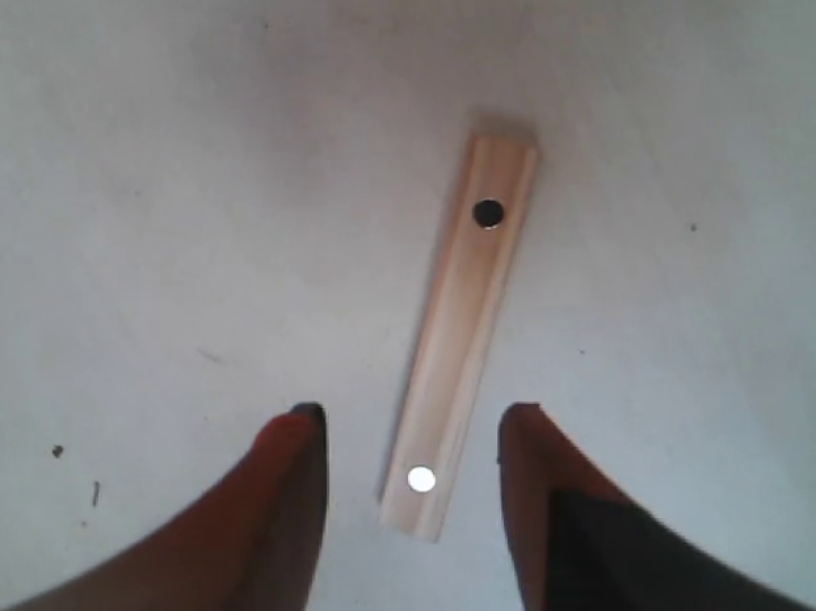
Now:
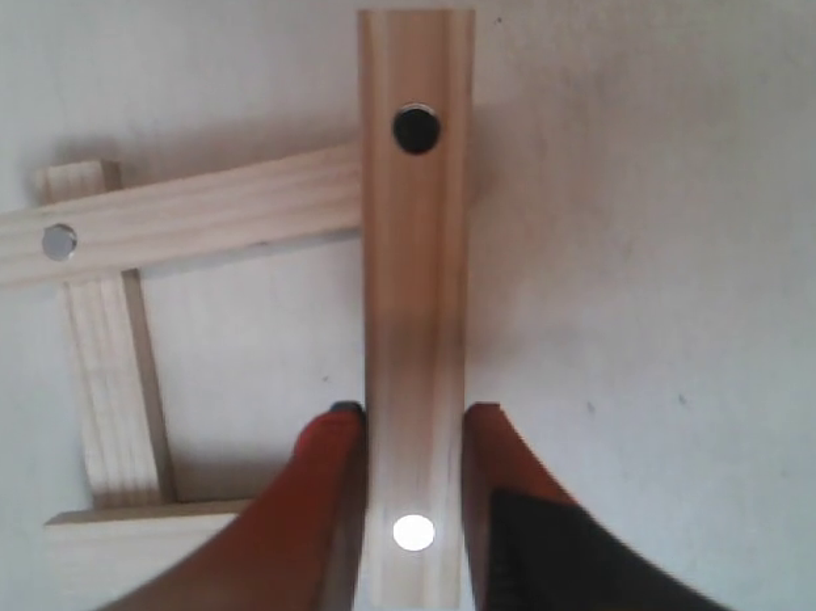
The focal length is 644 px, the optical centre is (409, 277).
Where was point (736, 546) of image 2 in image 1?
[45, 48]
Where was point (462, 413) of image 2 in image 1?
on the gripper
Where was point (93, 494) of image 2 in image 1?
out of view
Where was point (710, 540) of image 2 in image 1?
[30, 53]
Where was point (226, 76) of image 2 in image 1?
out of view
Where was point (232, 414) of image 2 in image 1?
out of view
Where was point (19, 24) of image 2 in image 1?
out of view
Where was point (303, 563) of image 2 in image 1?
on the gripper
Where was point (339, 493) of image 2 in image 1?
on the gripper
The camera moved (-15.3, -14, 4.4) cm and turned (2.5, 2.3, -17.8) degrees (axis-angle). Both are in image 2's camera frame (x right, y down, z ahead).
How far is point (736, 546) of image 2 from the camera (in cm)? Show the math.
Same point in image 1: (45, 48)
Lens distortion: small
Without the rotation = (45, 48) rotated by (-2.5, -2.3, 17.8) degrees = (102, -30)
Parallax in x = 102 - 736 = -634 px
Pixels from centre = 102 - 409 = -307 px
Depth = (focal length * move right - pixels from centre * move ahead) / parallax = (644 * (-15.3) - (-307) * 4.4) / (-634) = (-9853.2 - (-1350.8)) / (-634) = -8502.4 / (-634) = 13.4 cm
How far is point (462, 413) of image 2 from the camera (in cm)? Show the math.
Same point in image 1: it moves with the camera, so can't triangulate
Estimated depth ≈ 10.6 cm
